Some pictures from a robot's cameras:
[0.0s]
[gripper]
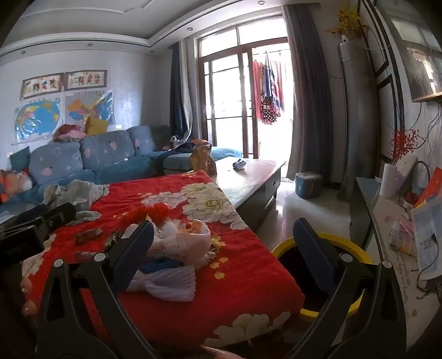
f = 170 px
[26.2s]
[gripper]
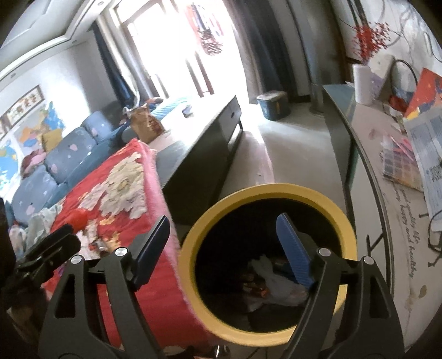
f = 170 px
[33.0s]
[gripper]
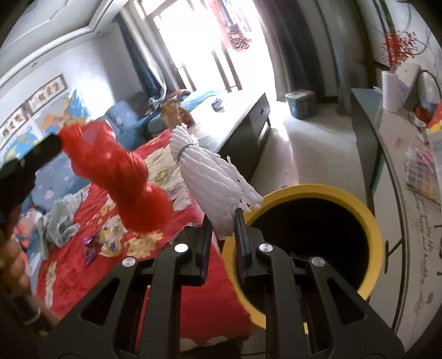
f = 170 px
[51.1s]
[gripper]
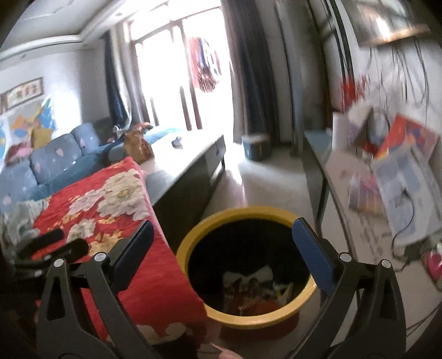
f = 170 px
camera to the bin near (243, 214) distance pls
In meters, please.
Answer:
0.38
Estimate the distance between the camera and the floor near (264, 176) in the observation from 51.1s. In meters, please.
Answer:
1.56
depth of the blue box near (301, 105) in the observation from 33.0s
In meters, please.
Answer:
1.45
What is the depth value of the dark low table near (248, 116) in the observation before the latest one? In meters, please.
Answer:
1.06
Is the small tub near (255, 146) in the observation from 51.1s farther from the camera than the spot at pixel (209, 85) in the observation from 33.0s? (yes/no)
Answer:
No
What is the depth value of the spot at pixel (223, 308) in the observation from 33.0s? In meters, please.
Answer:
0.15
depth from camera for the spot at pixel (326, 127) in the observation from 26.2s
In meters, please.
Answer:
1.26
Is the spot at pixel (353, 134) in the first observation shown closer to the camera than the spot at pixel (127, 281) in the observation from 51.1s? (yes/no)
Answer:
No
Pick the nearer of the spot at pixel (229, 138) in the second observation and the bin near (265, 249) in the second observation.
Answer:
bin near (265, 249) in the second observation
